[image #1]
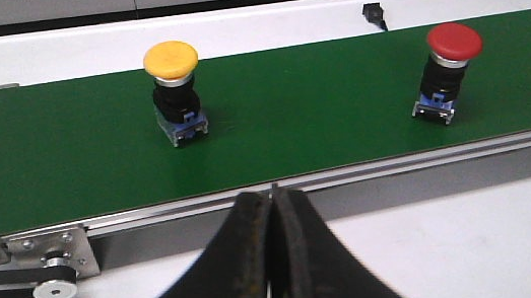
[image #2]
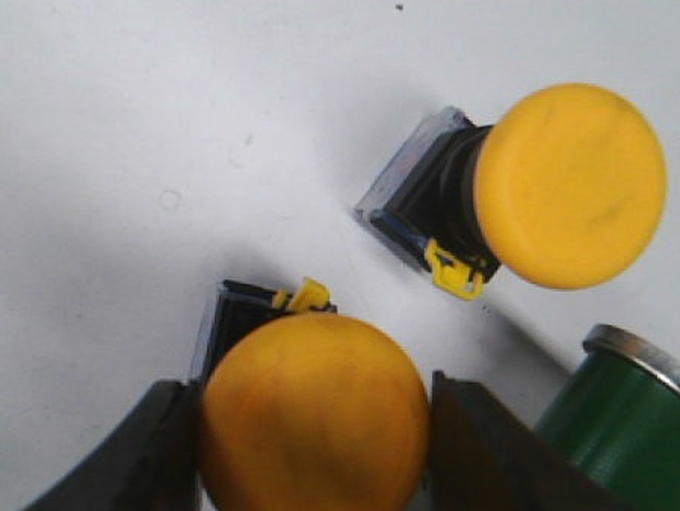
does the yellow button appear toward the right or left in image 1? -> Left.
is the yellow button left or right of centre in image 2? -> Right.
